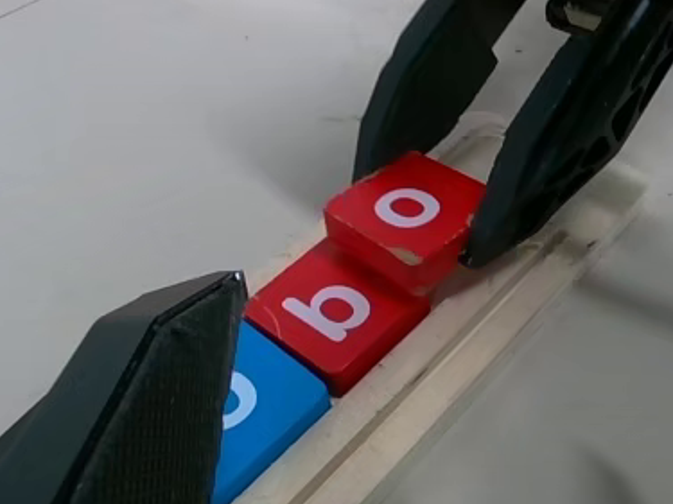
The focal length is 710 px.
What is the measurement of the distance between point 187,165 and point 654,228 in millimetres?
134

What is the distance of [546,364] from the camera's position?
0.479 ft

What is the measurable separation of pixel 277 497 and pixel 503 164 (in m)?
0.078

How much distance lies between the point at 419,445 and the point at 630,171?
100 mm

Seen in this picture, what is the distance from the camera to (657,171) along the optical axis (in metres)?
0.184

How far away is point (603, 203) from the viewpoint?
6.85 inches

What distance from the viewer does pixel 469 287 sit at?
16.0cm

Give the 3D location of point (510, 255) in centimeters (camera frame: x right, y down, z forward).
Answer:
(4.2, 0.1, 16.6)

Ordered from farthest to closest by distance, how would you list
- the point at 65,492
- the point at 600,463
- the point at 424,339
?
the point at 424,339
the point at 600,463
the point at 65,492

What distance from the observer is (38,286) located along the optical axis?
0.190 metres

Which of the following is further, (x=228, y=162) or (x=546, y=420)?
(x=228, y=162)

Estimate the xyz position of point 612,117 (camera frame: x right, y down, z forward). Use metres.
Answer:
(0.058, -0.028, 0.143)

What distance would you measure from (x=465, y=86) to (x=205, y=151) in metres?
0.083

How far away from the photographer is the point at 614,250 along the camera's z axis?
0.166 meters

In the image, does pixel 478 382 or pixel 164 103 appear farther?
pixel 164 103

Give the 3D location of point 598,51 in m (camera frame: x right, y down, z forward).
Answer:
(0.053, -0.041, 0.139)

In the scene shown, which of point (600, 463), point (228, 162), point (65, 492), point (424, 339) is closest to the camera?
point (65, 492)

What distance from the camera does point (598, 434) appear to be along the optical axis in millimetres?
132

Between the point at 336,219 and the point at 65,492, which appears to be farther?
the point at 336,219

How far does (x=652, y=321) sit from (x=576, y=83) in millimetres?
55

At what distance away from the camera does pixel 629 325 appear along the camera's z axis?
149mm

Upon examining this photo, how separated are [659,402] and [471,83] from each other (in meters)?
0.096

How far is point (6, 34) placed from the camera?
303 mm
